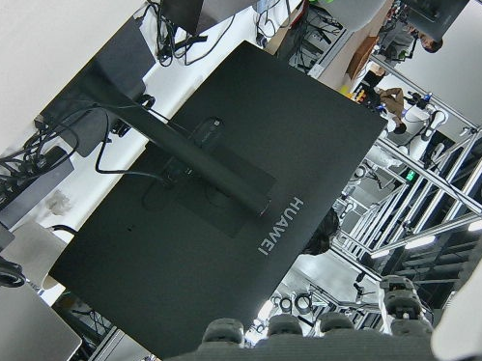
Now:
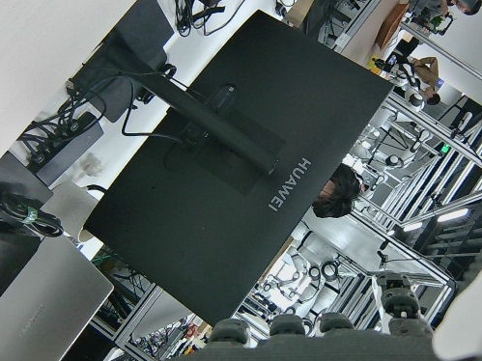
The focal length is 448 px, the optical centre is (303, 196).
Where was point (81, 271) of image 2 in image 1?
[45, 323]
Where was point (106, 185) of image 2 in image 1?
[75, 226]
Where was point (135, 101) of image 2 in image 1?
[110, 134]
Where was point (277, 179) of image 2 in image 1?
[268, 219]
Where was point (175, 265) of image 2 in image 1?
[154, 317]
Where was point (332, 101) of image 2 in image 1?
[325, 137]
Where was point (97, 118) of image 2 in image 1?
[67, 153]
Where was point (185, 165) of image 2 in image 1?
[166, 205]
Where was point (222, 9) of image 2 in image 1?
[205, 38]
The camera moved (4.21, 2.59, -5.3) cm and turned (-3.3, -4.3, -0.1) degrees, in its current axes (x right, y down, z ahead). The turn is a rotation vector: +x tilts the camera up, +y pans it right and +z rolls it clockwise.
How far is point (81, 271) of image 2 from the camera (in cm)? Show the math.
Same point in image 1: (45, 323)
Lens distortion: small
Corrected for the turn = (45, 323) rotated by (3.3, 4.3, 0.1) degrees = (91, 291)
Disparity in y = 291 - 271 = 20 px
Pixels from centre = 291 - 196 = 95 px
Depth = (focal length × move down - pixels from centre × move ahead) / disparity = (448 × 2.59 - 95 × (-5.3)) / 20 = (1160.32 - (-503.5)) / 20 = 1663.82 / 20 = 83.2 cm
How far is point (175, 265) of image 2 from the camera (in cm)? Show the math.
Same point in image 1: (154, 317)
Lens distortion: small
Corrected for the turn = (154, 317) rotated by (3.3, 4.3, 0.1) degrees = (192, 287)
Disparity in y = 287 - 265 = 22 px
Pixels from centre = 287 - 196 = 91 px
Depth = (focal length × move down - pixels from centre × move ahead) / disparity = (448 × 2.59 - 91 × (-5.3)) / 22 = (1160.32 - (-482.3)) / 22 = 1642.62 / 22 = 74.7 cm
